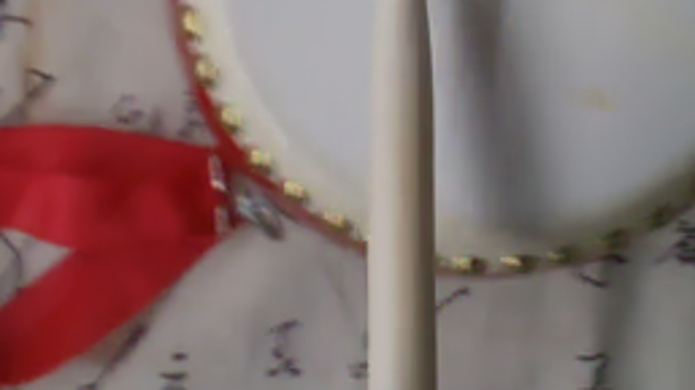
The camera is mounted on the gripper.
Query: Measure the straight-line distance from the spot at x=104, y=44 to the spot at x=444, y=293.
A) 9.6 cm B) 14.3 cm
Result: B) 14.3 cm
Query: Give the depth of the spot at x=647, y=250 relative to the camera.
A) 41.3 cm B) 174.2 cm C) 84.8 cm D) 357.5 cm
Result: A) 41.3 cm
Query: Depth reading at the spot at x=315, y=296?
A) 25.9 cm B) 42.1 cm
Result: B) 42.1 cm
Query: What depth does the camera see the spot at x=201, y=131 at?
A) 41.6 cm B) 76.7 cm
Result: A) 41.6 cm
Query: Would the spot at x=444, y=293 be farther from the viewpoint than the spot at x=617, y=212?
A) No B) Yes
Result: B) Yes
